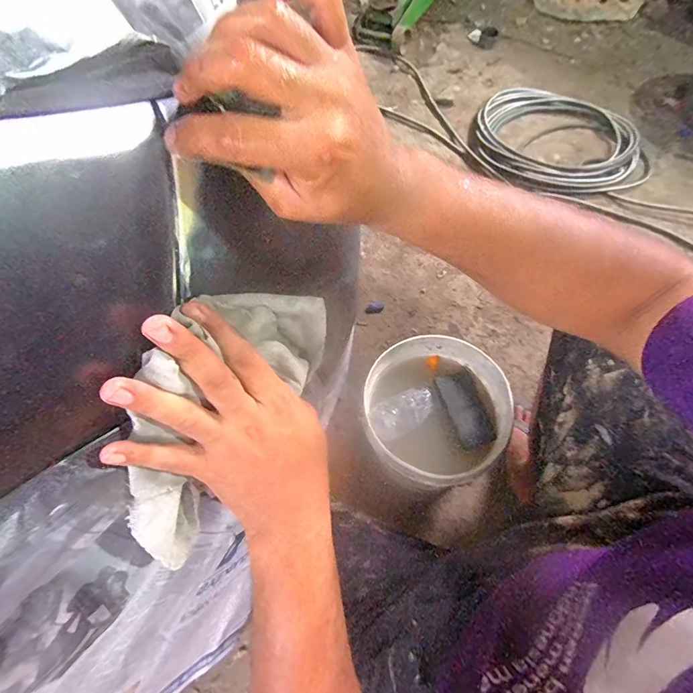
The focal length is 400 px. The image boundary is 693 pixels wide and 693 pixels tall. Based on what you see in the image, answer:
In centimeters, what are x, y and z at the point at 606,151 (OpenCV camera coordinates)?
(88.0, -65.8, 135.5)

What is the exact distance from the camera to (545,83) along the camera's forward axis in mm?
1531

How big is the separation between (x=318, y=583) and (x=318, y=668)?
1.94 inches

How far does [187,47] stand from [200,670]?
84.1 cm

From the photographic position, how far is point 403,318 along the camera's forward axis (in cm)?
105.7

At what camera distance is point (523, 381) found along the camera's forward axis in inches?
38.04

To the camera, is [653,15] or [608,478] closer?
[608,478]

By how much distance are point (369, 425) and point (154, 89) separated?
554mm

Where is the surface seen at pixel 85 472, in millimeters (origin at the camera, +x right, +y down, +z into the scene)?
(-153, 74, 235)

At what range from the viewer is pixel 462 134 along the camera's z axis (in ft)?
4.607

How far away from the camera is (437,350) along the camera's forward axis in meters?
0.775

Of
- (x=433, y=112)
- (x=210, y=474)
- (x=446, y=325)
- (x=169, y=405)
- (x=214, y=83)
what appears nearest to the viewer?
(x=214, y=83)

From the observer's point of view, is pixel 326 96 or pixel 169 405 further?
pixel 169 405

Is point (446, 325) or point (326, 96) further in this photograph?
point (446, 325)

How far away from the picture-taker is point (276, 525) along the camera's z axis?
27.6cm

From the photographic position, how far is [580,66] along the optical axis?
1.540 m

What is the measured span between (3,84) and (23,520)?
207 millimetres

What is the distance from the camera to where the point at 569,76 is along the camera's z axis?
5.065 feet

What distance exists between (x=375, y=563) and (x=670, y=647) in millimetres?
402

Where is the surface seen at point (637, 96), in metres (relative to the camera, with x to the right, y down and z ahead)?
(1.065, -0.913, 1.467)

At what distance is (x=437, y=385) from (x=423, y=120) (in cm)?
106.4

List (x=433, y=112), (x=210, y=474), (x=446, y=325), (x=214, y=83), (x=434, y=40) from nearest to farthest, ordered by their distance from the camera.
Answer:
(x=214, y=83), (x=210, y=474), (x=446, y=325), (x=433, y=112), (x=434, y=40)

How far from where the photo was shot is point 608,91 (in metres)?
1.510
